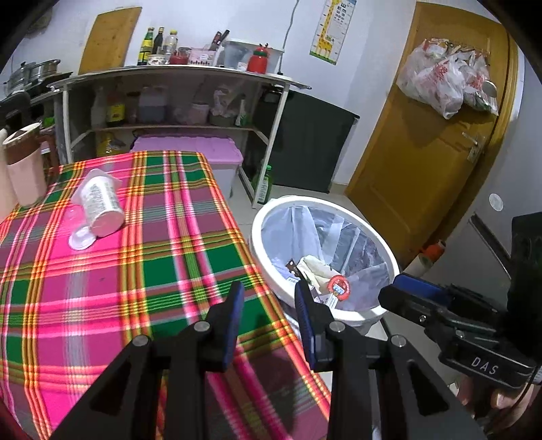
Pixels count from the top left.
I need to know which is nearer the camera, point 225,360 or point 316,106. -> Point 225,360 is closer to the camera.
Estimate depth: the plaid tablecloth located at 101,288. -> 15.8 cm, roughly.
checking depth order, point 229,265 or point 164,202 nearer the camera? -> point 229,265
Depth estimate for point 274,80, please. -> 71.0 cm or so.
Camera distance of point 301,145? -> 129.4 cm or so.
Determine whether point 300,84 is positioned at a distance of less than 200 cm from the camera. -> yes
